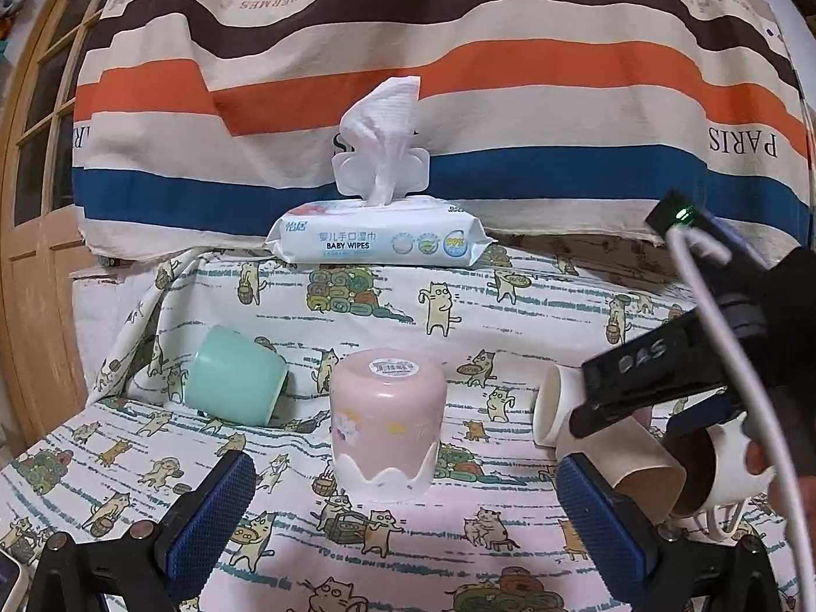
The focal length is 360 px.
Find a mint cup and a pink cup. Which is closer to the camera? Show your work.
Mint cup: at (234, 378), depth ≈ 31.1 cm
Pink cup: at (385, 427), depth ≈ 22.4 cm
Comparison: 22.4 < 31.1
Answer: pink cup
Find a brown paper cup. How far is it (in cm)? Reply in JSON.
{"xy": [631, 468], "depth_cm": 18.5}
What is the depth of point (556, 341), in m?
0.343
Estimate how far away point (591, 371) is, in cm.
14.7
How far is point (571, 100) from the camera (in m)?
0.300
